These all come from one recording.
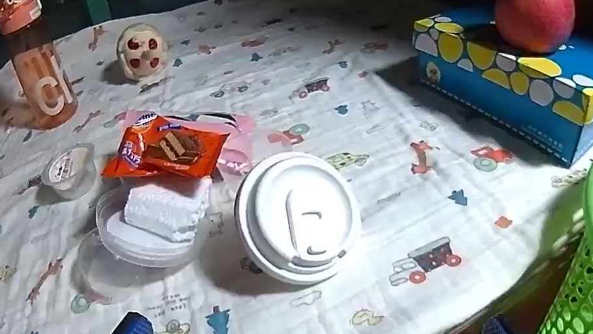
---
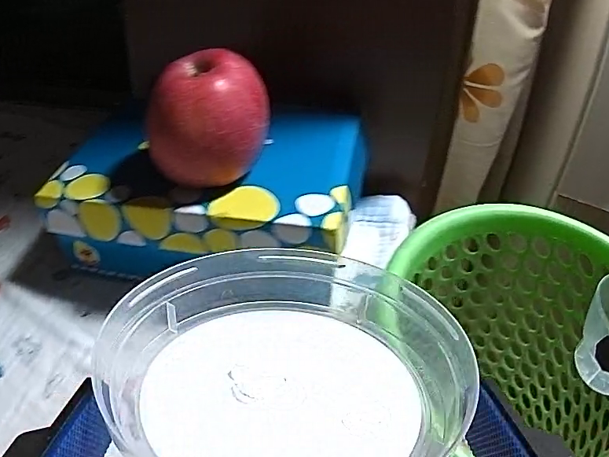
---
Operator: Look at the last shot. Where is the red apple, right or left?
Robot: left
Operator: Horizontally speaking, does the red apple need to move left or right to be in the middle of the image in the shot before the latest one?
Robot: left
